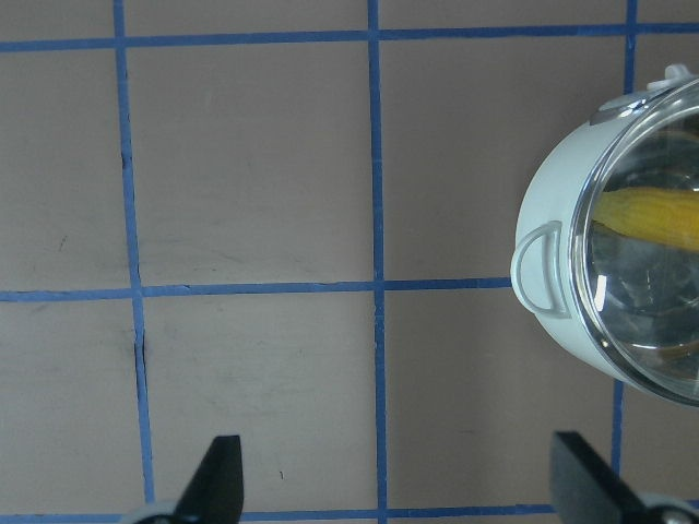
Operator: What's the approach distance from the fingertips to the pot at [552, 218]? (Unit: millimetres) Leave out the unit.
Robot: 236
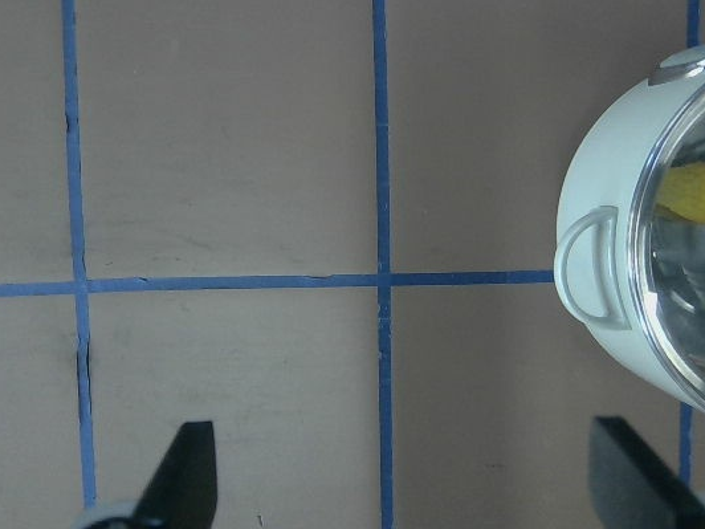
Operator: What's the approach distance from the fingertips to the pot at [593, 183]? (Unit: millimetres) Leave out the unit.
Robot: 245
